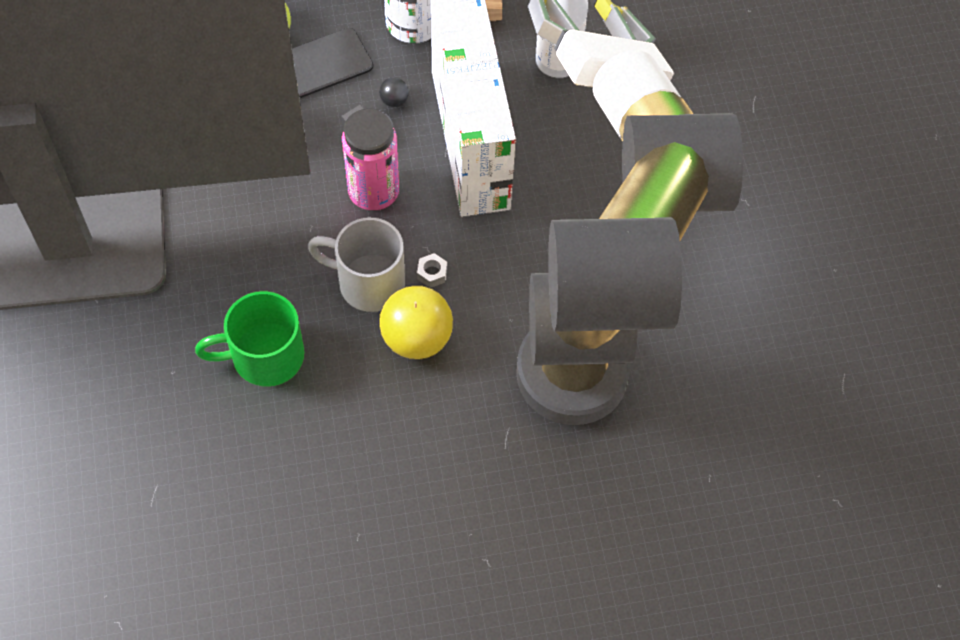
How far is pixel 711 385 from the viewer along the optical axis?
169.1 centimetres

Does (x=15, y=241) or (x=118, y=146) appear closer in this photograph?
(x=118, y=146)

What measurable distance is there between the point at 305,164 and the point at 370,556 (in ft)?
1.449

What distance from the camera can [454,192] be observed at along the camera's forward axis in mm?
1801

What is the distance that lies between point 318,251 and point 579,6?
0.428 metres

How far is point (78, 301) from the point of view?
1721 mm

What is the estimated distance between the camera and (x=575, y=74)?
1.547m

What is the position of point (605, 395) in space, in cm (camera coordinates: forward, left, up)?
(164.4, -13.8, -8.3)

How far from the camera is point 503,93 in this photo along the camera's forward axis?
5.524 feet

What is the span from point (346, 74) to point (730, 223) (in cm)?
51.1

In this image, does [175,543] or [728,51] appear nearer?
[175,543]

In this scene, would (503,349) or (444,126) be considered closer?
(503,349)

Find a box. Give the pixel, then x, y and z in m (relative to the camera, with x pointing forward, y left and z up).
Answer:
(472, 106), at (1.675, 0.008, 0.239)

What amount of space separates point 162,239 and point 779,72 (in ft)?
2.609

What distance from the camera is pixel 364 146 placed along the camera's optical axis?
65.74 inches

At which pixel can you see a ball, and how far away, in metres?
[393,92], 1.826 metres

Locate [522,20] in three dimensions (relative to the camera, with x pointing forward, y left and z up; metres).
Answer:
(1.921, -0.055, 0.385)

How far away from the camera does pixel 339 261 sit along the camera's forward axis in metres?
1.659

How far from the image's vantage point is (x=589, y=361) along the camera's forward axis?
1.554 metres
